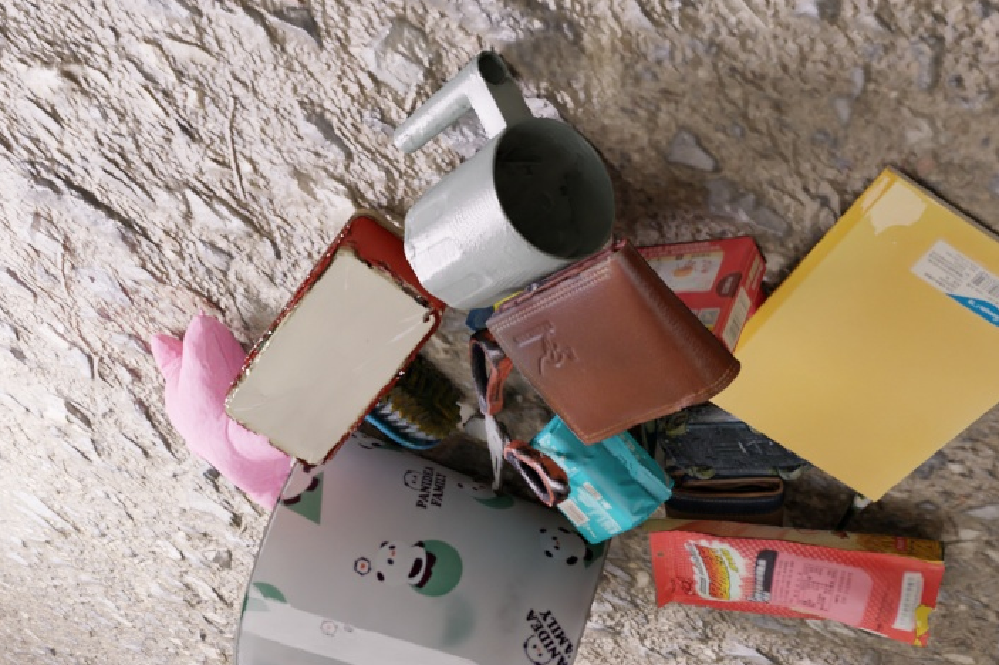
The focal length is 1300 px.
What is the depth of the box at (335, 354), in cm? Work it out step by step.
Endpoints: (399, 233), (250, 431)
True size ≈ 16.6 cm
Size in the image = √((399 - 250)² + (431 - 233)²) = 248 px
Depth = focal length × true size / size in the image = 1300 × 16.6 / 248 = 87.0 cm
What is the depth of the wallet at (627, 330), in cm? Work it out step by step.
Endpoints: (551, 275), (675, 412)
True size ≈ 10.3 cm
Size in the image = √((675 - 551)² + (412 - 275)²) = 185 px
Depth = focal length × true size / size in the image = 1300 × 10.3 / 185 = 72.4 cm
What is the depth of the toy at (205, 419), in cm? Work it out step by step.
Endpoints: (192, 318), (270, 508)
True size ≈ 16.7 cm
Size in the image = √((270 - 192)² + (508 - 318)²) = 205 px
Depth = focal length × true size / size in the image = 1300 × 16.7 / 205 = 105.9 cm
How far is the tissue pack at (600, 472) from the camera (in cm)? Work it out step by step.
Endpoints: (550, 419), (642, 523)
True size ≈ 9.8 cm
Size in the image = √((642 - 550)² + (523 - 419)²) = 139 px
Depth = focal length × true size / size in the image = 1300 × 9.8 / 139 = 91.7 cm
